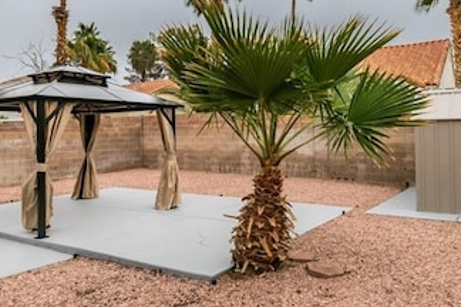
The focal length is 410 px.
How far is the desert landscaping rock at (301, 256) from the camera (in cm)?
450.8
